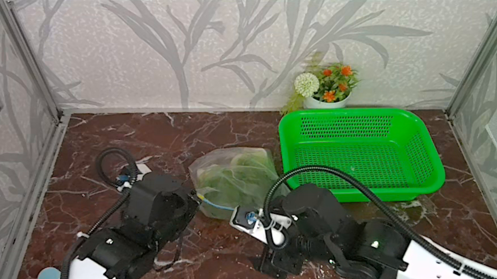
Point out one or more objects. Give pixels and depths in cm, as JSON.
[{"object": "small flower pot", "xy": [310, 102], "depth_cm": 110.5}]
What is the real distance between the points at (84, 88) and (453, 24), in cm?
101.2
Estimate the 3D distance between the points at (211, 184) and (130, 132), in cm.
41.3
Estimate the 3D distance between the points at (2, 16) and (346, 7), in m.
0.82
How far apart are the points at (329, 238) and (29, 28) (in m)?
0.92
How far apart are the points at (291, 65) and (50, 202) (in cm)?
72.4
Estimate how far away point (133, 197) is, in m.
0.58
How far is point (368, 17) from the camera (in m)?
1.05
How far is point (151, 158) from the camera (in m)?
1.12
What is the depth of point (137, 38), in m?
1.08
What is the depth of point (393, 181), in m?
1.07
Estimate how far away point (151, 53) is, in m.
1.12
